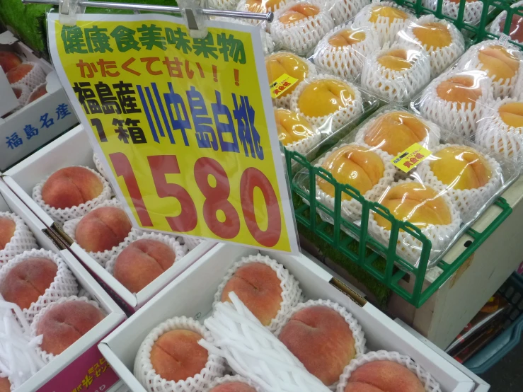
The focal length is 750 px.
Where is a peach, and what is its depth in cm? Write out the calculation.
Pixel: (415, 206)
Edge pixels: (379, 202), (449, 210)
Size in the image = √((449 - 379)² + (210 - 202)²) = 70 px
Actual size ≈ 7.6 cm
Depth = focal length × actual size / size in the image = 750 × 7.6 / 70 = 81.4 cm
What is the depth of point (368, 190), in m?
0.855
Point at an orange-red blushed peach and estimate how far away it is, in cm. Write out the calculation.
Pixel: (320, 342)
Edge pixels: (297, 312), (342, 371)
Size in the image = √((342 - 297)² + (371 - 312)²) = 74 px
Actual size ≈ 7.9 cm
Depth = focal length × actual size / size in the image = 750 × 7.9 / 74 = 80.1 cm
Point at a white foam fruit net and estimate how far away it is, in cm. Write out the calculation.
Pixel: (429, 231)
Edge pixels: (369, 231), (456, 232)
Size in the image = √((456 - 369)² + (232 - 231)²) = 87 px
Actual size ≈ 9.3 cm
Depth = focal length × actual size / size in the image = 750 × 9.3 / 87 = 80.2 cm
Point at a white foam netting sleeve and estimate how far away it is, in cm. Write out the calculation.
Pixel: (284, 284)
Edge pixels: (228, 269), (299, 298)
Size in the image = √((299 - 228)² + (298 - 269)²) = 77 px
Actual size ≈ 8.7 cm
Depth = focal length × actual size / size in the image = 750 × 8.7 / 77 = 84.7 cm
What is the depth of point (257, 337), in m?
0.731
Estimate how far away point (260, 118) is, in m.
0.619
